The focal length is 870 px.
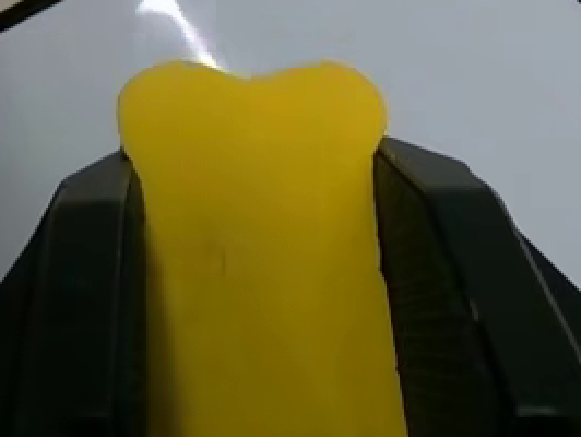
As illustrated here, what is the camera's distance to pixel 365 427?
8.7 cm

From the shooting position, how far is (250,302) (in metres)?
0.090

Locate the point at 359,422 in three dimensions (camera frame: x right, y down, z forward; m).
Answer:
(0.006, 0.019, 0.087)

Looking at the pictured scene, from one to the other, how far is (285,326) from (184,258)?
1.2 centimetres

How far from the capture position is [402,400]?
89mm

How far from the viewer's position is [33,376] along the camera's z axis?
0.064 m

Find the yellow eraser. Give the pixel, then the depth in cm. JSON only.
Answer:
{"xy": [256, 298], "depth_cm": 9.1}

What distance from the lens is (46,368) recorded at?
0.065 meters

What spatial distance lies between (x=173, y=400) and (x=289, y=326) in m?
0.014

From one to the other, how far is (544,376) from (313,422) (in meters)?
0.026

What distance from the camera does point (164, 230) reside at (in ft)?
0.302

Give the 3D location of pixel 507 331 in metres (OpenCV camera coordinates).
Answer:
(0.016, 0.008, 0.070)

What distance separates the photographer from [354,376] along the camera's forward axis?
89 mm

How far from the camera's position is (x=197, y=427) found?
84 mm
